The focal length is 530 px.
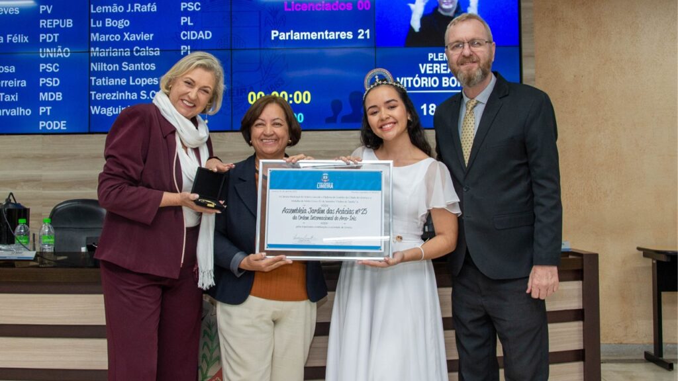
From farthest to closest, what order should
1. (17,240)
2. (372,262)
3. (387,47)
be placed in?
(387,47), (17,240), (372,262)

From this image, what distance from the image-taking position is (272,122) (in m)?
2.05

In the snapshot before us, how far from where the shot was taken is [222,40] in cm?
432

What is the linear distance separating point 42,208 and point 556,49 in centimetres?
462

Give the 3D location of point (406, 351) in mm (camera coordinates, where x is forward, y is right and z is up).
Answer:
(1886, 238, -572)

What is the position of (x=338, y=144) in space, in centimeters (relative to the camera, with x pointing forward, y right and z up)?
(443, 0, 38)

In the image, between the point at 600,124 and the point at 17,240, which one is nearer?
the point at 17,240

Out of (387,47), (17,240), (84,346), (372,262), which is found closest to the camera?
(372,262)

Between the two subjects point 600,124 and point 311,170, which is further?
point 600,124

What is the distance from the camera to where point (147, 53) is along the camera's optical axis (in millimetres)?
4316

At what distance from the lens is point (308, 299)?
1977 mm

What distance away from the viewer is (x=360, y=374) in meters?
1.90

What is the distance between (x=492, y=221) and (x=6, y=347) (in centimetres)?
222

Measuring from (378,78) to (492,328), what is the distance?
43.3 inches

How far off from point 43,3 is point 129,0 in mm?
737

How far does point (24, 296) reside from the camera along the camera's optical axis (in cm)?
240

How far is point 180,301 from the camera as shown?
2.04 m

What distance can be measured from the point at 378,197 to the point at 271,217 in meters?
0.39

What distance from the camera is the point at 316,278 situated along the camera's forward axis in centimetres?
200

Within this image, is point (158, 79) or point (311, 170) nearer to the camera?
point (311, 170)

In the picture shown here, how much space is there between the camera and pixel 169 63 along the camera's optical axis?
4.32 metres

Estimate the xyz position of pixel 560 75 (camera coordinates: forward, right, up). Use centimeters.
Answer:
(454, 189, 99)

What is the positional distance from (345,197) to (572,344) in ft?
4.73
